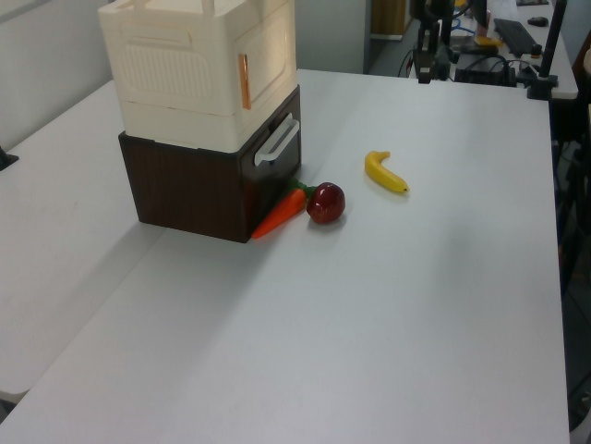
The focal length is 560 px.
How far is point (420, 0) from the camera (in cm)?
94.7
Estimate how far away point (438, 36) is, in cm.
99.0
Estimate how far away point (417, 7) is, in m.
0.957
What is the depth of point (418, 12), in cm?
96.0
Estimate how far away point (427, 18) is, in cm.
95.7
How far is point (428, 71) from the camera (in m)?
1.041
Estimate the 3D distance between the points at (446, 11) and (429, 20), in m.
0.031
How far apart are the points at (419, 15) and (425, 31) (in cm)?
3.0
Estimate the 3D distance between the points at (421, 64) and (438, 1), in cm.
11.5
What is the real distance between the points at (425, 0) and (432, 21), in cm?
3.8
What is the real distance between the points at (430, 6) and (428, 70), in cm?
12.7
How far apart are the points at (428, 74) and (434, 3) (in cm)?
13.9
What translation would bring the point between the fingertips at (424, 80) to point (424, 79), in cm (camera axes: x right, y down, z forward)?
-0.4, 0.1, -1.7
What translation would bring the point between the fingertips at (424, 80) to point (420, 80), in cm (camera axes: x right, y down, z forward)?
-1.0, 0.2, -1.4
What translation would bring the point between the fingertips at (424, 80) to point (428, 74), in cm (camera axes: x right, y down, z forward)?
0.1, -0.6, -2.6
